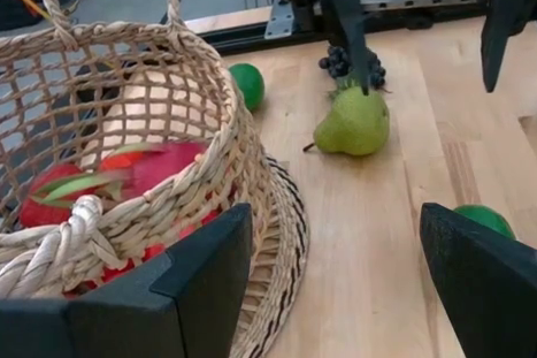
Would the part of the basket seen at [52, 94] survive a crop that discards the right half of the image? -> yes
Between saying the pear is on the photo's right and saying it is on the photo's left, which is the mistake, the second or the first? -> the second
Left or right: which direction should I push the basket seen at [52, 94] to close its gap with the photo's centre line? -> right
